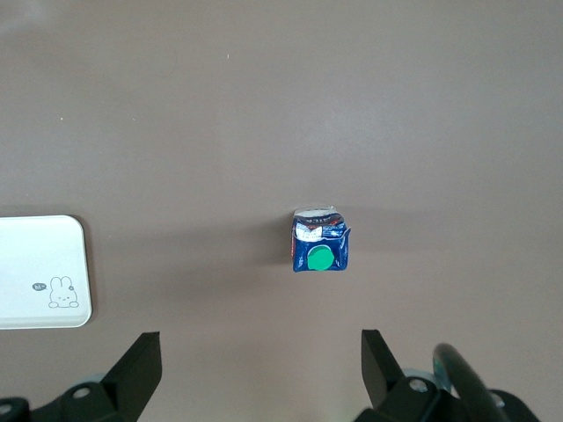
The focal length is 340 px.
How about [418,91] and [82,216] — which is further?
[82,216]

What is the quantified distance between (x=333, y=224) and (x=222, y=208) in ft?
0.851

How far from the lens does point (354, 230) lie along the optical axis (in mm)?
624

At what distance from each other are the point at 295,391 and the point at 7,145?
0.719m

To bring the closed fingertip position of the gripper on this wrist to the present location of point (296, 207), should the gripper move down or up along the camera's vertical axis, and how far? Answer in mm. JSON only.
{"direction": "up", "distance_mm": 68}

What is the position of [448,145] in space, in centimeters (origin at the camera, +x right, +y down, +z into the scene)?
(29.1, -11.9, 59.9)

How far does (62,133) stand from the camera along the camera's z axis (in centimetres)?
62.1

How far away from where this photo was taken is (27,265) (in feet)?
2.132

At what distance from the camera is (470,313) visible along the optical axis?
0.635 meters

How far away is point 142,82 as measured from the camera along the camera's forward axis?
1.985 feet

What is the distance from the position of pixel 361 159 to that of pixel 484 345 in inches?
16.74

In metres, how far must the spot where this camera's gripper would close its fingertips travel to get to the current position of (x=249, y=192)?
0.471

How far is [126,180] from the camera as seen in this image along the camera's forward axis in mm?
627

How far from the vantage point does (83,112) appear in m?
0.615

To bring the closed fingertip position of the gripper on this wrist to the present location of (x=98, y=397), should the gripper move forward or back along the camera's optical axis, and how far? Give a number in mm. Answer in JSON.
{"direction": "back", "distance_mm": 63}

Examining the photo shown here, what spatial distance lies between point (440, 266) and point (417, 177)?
17.2 centimetres

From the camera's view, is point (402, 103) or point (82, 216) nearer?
point (402, 103)

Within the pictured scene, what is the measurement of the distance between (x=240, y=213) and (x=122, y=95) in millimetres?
300

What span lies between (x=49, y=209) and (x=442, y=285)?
75.1 centimetres

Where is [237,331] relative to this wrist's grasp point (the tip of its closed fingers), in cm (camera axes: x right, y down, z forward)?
(-7.9, 17.1, 49.2)

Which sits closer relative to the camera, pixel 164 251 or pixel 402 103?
pixel 402 103

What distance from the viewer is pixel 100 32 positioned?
597 millimetres

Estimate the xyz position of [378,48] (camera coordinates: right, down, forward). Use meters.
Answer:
(0.164, -0.283, 0.584)

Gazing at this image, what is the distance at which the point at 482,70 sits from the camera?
0.582m

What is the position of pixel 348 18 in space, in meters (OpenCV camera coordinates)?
(0.112, -0.332, 0.579)
